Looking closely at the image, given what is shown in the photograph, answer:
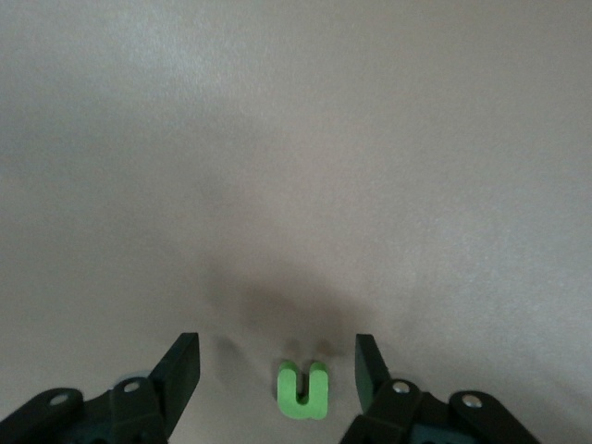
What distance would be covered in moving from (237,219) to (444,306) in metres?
0.101

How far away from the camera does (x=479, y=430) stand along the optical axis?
9.1cm

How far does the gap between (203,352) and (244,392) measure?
27 millimetres

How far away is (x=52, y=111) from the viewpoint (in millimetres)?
162

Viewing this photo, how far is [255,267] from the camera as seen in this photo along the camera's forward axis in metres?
0.163

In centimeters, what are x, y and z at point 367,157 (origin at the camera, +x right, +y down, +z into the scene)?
(3.0, -3.0, 15.7)

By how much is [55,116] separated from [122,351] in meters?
0.113

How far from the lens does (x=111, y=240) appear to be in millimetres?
165

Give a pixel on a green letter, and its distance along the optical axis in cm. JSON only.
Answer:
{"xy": [318, 392], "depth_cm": 15.6}

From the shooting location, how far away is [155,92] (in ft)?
0.522

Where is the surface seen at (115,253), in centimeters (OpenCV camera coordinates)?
(-8.5, 1.3, 16.5)

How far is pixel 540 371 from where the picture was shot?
0.160 meters

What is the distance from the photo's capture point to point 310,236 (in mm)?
161

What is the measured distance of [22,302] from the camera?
6.65 inches

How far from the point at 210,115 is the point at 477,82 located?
0.383ft
